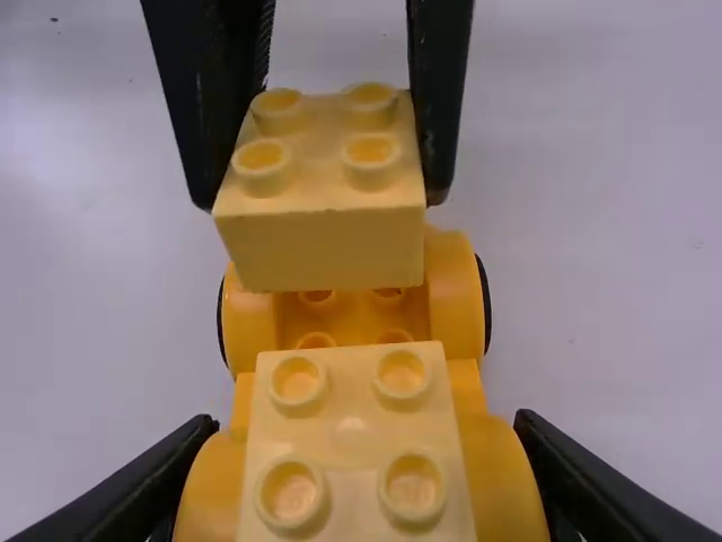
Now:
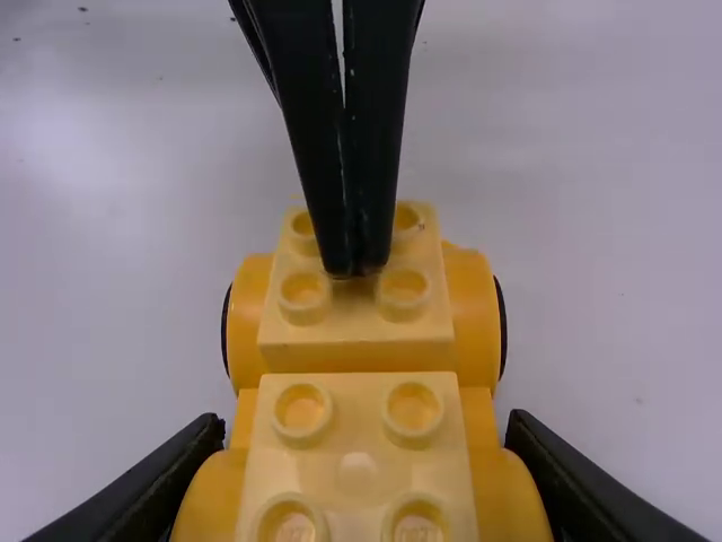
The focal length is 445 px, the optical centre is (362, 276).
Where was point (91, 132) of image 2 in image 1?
[66, 134]
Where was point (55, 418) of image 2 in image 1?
[37, 389]
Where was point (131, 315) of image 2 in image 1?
[107, 295]
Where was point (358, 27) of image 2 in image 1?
moved
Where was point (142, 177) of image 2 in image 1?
[115, 172]
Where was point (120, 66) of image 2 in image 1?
[92, 71]
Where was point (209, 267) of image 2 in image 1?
[179, 248]
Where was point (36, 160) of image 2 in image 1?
[13, 162]
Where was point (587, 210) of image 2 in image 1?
[532, 178]
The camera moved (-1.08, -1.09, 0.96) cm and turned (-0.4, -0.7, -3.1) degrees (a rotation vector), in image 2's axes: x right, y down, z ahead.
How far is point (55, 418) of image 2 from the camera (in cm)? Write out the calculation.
In image 1: (37, 389)
Lens distortion: small
Corrected for the turn = (37, 389) rotated by (0.4, 0.7, 3.1) degrees = (40, 367)
Disparity in y = 367 - 418 = -51 px
Pixels from centre = 367 - 276 = 91 px
Depth = (focal length × move down - pixels from centre × move ahead) / disparity = (445 × (-1.09) - 91 × 0.96) / (-51) = (-485.05 - 87.36) / (-51) = -572.41 / (-51) = 11.2 cm
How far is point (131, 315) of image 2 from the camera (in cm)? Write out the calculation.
In image 1: (107, 295)
Lens distortion: small
Corrected for the turn = (107, 295) rotated by (0.4, 0.7, 3.1) degrees = (114, 278)
Disparity in y = 278 - 315 = -37 px
Pixels from centre = 278 - 276 = 2 px
Depth = (focal length × move down - pixels from centre × move ahead) / disparity = (445 × (-1.09) - 2 × 0.96) / (-37) = (-485.05 - 1.92) / (-37) = -486.97 / (-37) = 13.2 cm
